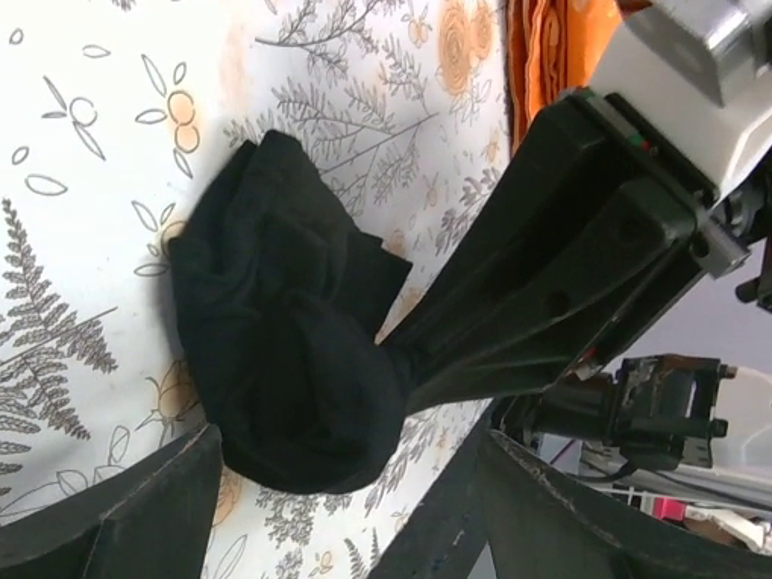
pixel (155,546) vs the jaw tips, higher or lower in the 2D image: lower
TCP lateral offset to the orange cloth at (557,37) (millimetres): 126 right
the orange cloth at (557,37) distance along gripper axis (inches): 12.1
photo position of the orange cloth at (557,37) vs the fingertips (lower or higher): higher
